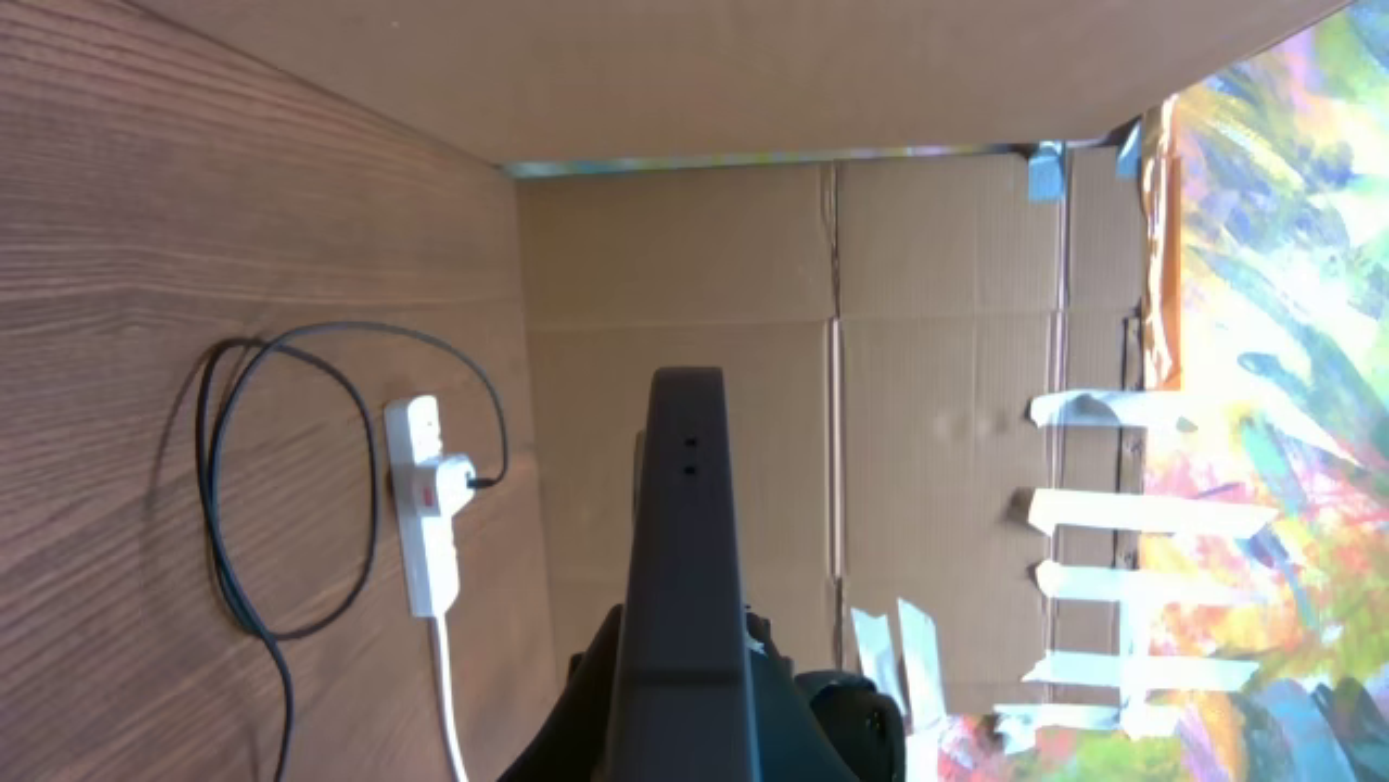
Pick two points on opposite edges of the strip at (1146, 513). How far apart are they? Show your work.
True span ≈ 33.9 cm
Edges: (1029, 512), (1277, 515)
Apparent span = √((1277 - 1029)² + (515 - 512)²) = 248 px
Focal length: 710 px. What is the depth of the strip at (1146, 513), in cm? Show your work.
Depth = focal length × true span / apparent span = 710 × 33.9 / 248 = 97.1 cm
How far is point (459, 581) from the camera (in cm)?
76.5
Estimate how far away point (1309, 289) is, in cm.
93.2
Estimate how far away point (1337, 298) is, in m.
0.931
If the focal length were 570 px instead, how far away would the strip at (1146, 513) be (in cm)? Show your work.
Depth = focal length × true span / apparent span = 570 × 33.9 / 248 = 77.9 cm
